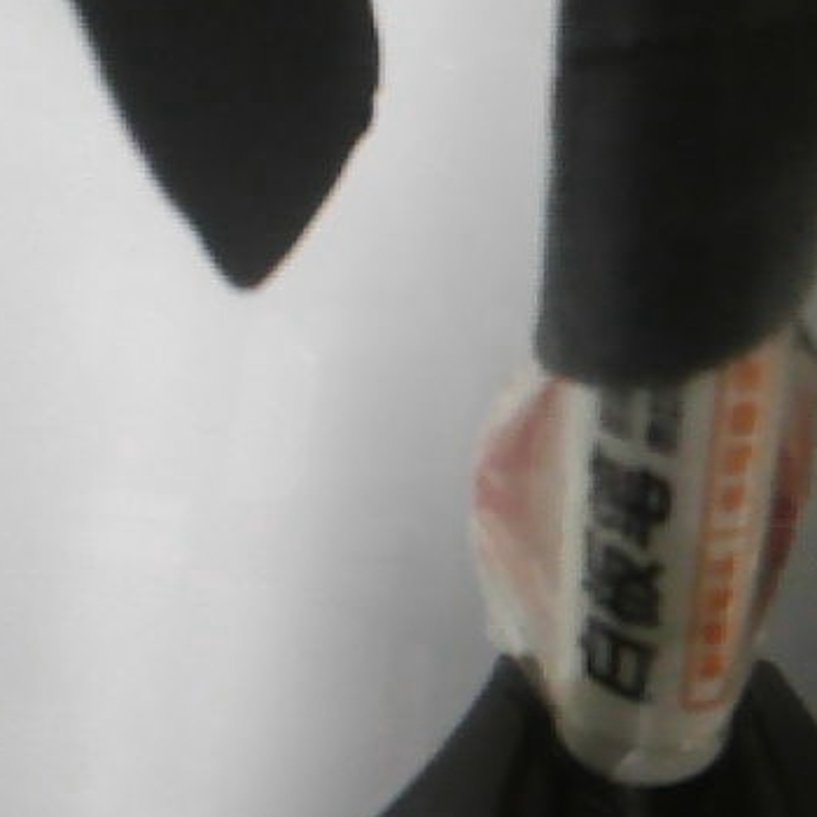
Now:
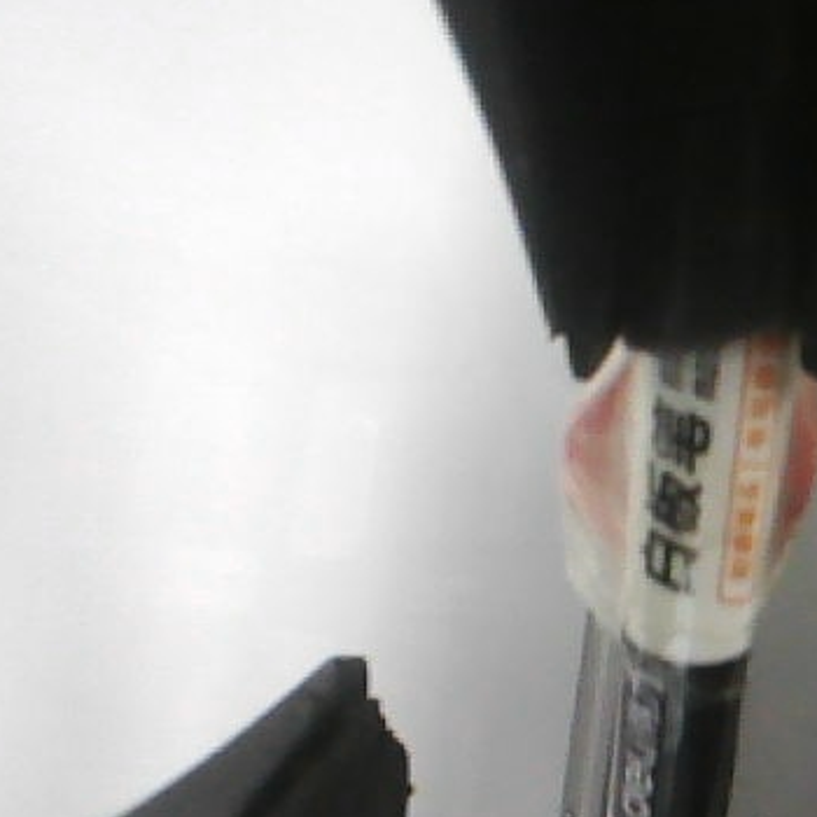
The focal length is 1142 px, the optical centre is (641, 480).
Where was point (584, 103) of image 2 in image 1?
moved
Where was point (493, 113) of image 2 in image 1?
moved
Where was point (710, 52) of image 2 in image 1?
moved
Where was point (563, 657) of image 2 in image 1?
hidden
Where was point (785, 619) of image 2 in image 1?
hidden
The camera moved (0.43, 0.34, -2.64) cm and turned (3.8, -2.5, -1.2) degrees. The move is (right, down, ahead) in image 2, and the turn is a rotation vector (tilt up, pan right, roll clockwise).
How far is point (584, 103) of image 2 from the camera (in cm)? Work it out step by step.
Same point in image 1: it moved, so can't triangulate
Depth by eye ≈ 8.3 cm
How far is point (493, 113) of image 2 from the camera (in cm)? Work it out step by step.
Same point in image 1: it moved, so can't triangulate
Depth by eye ≈ 8.6 cm
